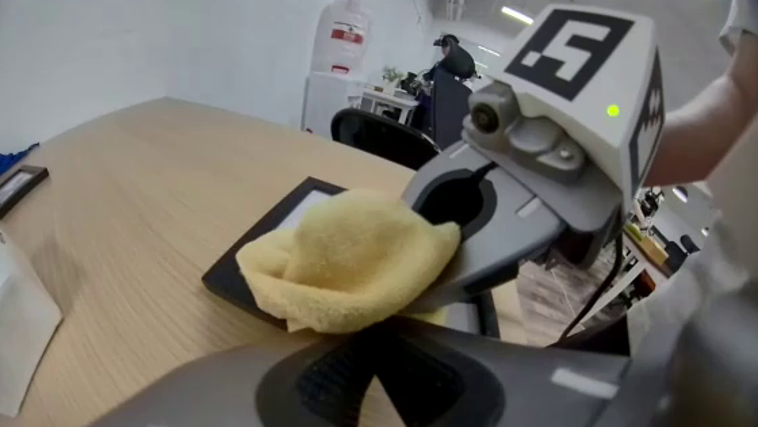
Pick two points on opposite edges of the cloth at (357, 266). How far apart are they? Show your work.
Actual size ≈ 5.4 cm
Endpoints: (323, 200), (385, 319)
Size in pixels = sqrt((385 - 323)^2 + (319 - 200)^2) = 134 px
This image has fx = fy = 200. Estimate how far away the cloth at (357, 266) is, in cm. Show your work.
Depth = focal length * actual size / size in pixels = 200 * 5.4 / 134 = 8.1 cm
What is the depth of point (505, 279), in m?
0.09
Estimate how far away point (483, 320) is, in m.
0.13
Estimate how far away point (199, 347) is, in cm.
8.7
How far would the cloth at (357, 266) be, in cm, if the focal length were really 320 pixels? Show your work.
Depth = focal length * actual size / size in pixels = 320 * 5.4 / 134 = 12.9 cm
